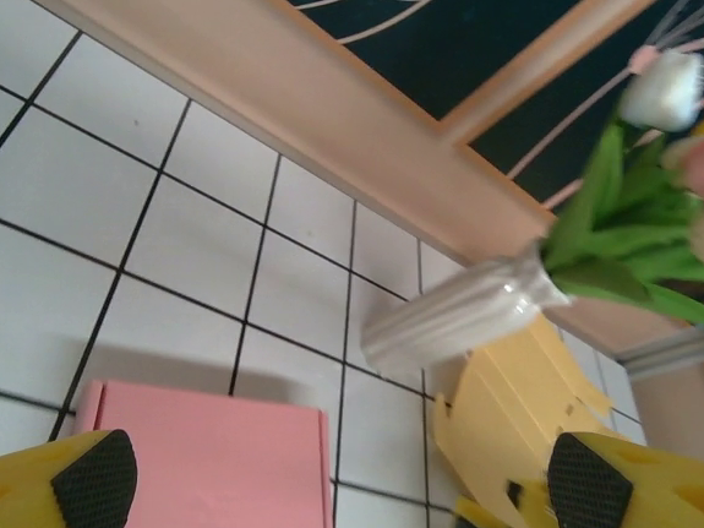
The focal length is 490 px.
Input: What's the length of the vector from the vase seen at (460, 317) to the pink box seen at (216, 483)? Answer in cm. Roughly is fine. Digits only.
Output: 21
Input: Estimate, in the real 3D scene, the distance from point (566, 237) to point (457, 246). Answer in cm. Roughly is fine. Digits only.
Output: 33
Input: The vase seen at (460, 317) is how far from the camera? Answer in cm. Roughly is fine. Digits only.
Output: 37
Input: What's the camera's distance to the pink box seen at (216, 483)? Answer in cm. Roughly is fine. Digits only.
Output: 27
